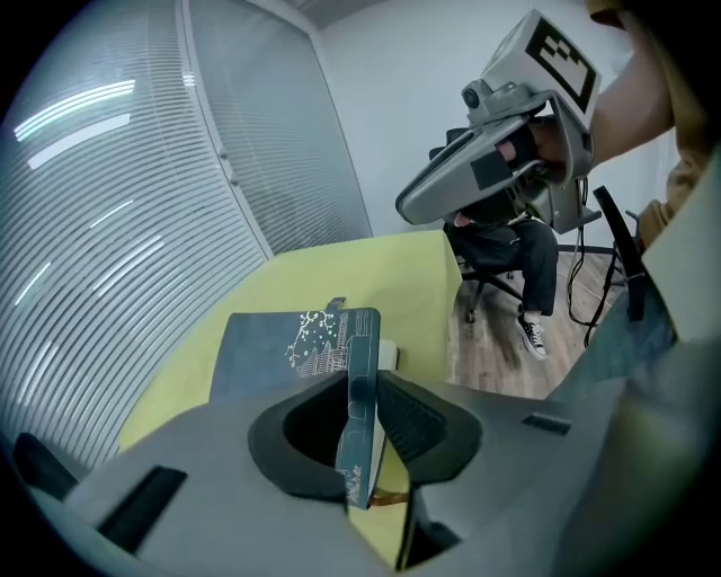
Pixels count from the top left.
what depth is pixel column 251, row 230 at
[cm] Number only.
54.1
Give me the depth of pixel column 353, row 236. [cm] Number only.
126.3
Which one is less deep in the scene, pixel column 504, row 277 or pixel column 222, row 381?
pixel column 222, row 381
Compute the depth of pixel column 406, row 335 in camera coordinates. [cm] Number only.
18.4
How far apart are pixel column 508, row 385 and pixel column 353, row 236 in real space, point to point? [cm] Number only.
136.4
